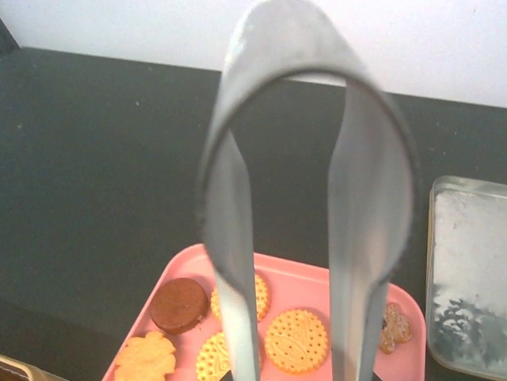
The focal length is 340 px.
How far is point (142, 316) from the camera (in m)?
0.272
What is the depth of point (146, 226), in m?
0.347
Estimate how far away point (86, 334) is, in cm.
27.7
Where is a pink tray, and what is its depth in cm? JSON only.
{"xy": [290, 275], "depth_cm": 30.2}
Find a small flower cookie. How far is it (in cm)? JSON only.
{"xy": [395, 333], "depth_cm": 25.9}
